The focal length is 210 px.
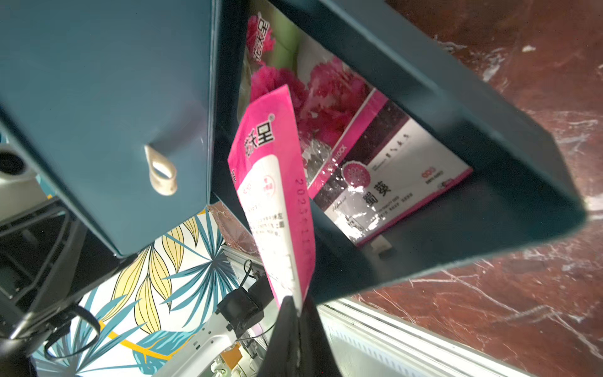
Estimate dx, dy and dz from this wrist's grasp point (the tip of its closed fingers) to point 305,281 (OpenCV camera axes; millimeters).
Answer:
(3, -14, -8)

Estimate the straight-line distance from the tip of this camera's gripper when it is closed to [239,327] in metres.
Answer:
0.471

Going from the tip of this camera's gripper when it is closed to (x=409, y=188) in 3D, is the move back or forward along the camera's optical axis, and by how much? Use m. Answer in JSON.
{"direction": "forward", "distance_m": 0.049}

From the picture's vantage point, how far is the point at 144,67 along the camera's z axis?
0.287 feet

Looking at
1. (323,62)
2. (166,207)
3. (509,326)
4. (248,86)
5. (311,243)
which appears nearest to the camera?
(311,243)

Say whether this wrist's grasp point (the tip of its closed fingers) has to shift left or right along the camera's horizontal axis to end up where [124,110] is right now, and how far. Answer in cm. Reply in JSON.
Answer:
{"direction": "left", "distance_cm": 7.7}

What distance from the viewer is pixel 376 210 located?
170mm

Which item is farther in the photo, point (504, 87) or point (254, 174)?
point (504, 87)

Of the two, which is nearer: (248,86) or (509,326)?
(248,86)

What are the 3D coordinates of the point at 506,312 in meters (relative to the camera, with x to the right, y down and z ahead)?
(0.212, 0.119, 0.213)

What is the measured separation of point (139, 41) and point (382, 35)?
8.9 cm

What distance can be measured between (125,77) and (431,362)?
1.488 feet

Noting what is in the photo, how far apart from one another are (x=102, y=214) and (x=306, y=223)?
124mm

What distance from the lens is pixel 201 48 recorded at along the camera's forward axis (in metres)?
0.097

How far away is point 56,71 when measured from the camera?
7.2 centimetres

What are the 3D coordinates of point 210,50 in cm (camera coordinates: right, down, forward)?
(-4.0, -6.0, 10.0)

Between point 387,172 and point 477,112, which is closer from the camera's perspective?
point 477,112

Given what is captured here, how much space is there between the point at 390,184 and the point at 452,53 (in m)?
0.105

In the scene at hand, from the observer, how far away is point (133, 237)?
157 millimetres

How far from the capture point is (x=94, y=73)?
7.8 cm

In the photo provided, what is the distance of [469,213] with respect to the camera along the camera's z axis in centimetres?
9.8

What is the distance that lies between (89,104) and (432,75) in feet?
0.418

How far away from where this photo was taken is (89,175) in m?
0.104

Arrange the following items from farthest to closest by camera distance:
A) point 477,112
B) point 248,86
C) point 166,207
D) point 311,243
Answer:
point 248,86, point 166,207, point 311,243, point 477,112

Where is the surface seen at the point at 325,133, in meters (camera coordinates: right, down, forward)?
(0.022, -0.038, 0.165)

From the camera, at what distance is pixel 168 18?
0.080m

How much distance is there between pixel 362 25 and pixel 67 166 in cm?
13.5
